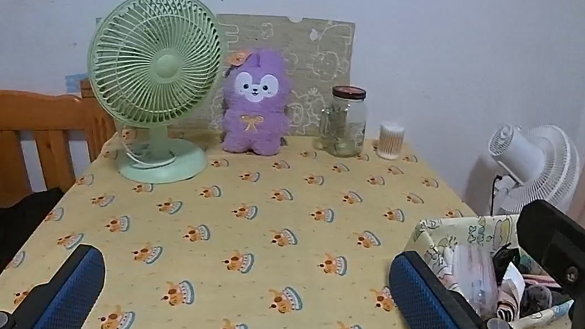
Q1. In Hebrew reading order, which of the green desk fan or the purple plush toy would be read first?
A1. the purple plush toy

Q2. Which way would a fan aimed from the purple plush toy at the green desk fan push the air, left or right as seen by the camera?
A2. left

